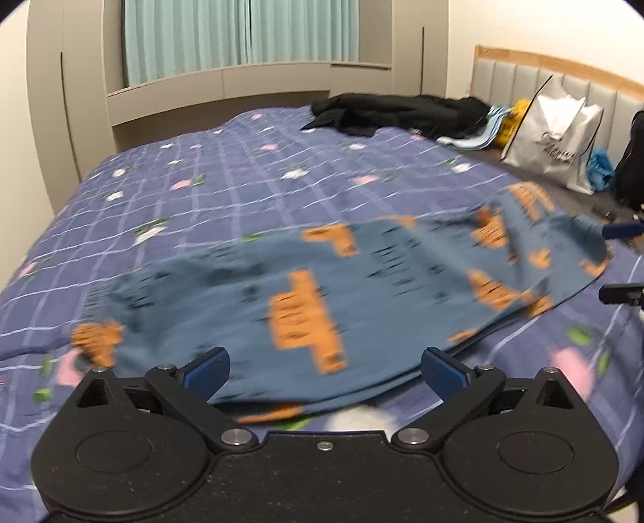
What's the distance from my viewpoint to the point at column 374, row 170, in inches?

20.8 inches

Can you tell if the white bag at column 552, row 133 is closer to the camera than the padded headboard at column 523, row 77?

yep

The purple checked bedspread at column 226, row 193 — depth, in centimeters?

47.7 centimeters

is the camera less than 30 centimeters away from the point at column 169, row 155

nope

